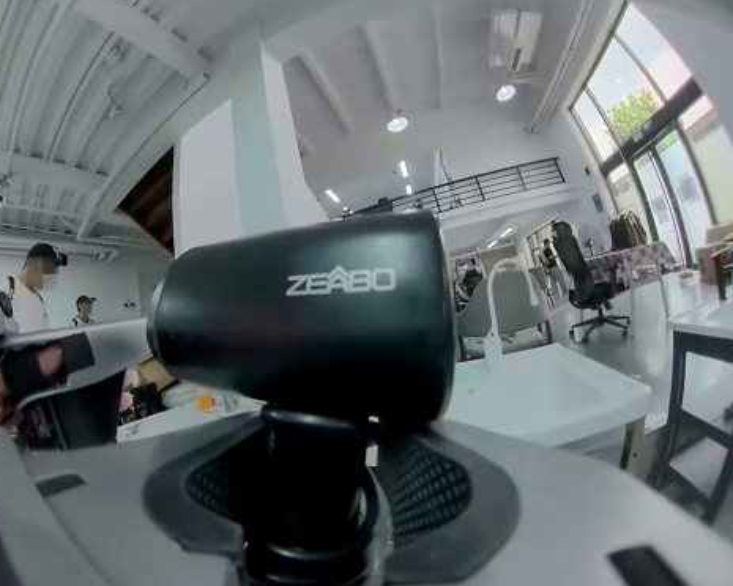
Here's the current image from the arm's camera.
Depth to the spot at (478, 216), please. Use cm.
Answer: About 548.7 centimeters
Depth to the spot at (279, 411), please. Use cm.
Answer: About 8.6 centimeters
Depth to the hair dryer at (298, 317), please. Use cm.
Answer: About 7.9 centimeters
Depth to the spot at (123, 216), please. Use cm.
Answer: About 187.9 centimeters
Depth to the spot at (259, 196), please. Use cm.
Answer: About 79.8 centimeters
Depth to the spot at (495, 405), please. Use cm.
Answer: About 50.5 centimeters
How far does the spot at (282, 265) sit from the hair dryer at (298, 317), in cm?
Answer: About 2.2 centimeters
